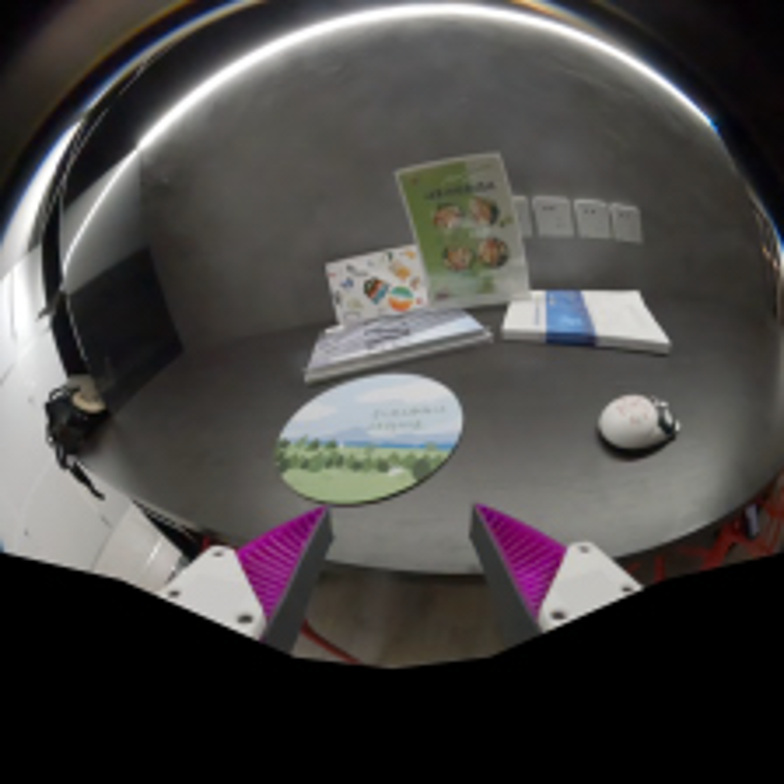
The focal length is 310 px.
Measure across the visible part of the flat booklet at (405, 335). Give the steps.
Physical size ≈ 31.0 cm
Edges: (308, 358), (475, 320)
Size in the image = √((475 − 308)² + (358 − 320)²) = 171 px
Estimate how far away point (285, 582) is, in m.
0.08
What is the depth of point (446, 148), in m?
0.49
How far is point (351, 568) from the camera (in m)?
0.21
